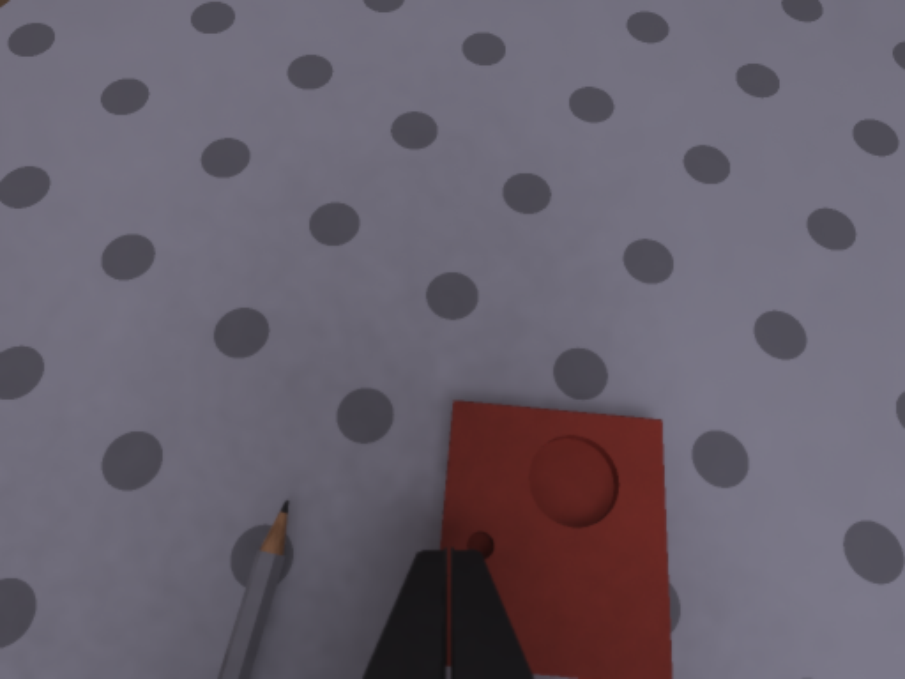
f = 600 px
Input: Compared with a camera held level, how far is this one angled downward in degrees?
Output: 69
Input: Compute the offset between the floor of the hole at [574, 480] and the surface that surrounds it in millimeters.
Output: 5
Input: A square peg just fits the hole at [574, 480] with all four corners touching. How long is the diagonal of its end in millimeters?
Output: 23
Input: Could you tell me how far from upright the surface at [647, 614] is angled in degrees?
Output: 90
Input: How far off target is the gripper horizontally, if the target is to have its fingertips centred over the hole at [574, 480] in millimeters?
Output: 38
